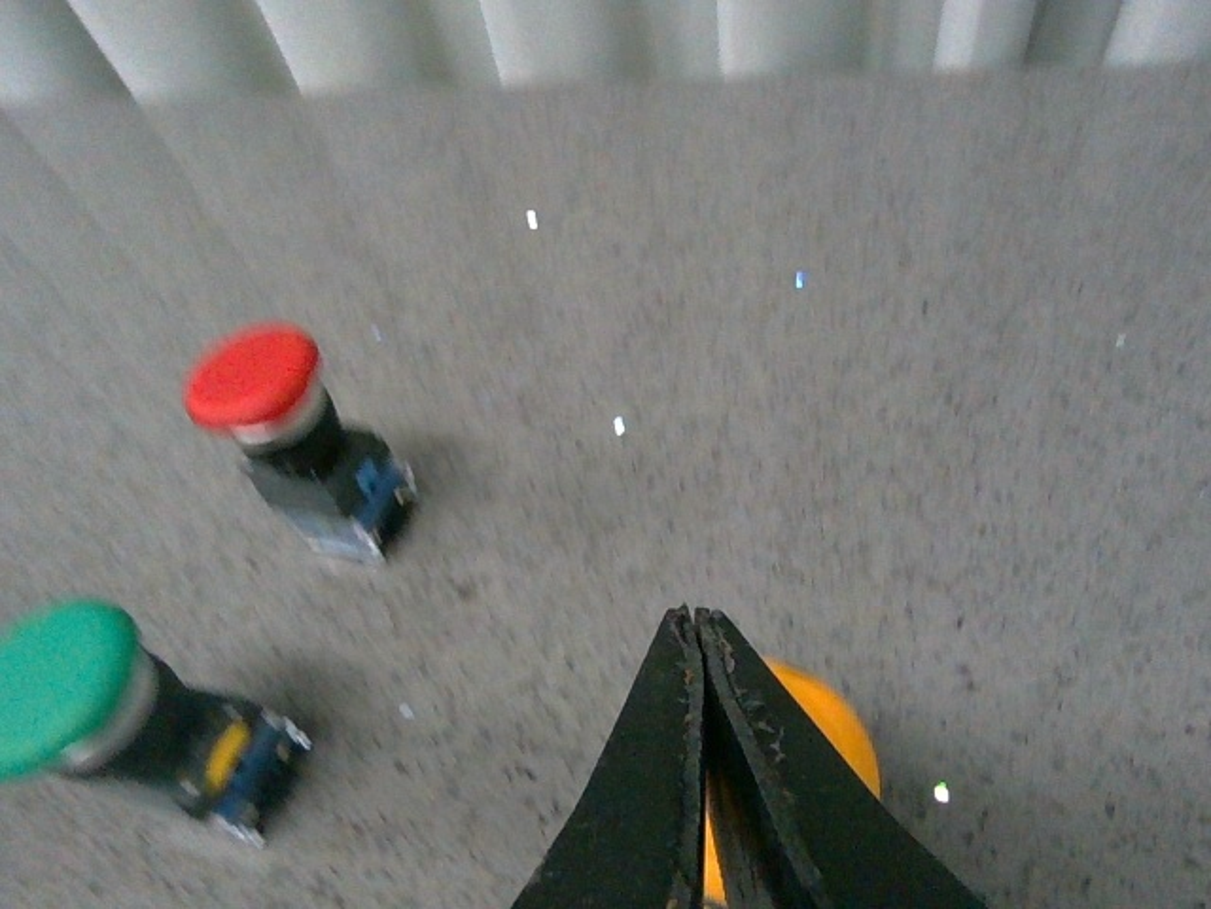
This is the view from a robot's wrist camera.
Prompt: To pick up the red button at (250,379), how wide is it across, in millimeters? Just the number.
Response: 37

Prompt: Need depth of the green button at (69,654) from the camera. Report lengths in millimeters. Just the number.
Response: 156

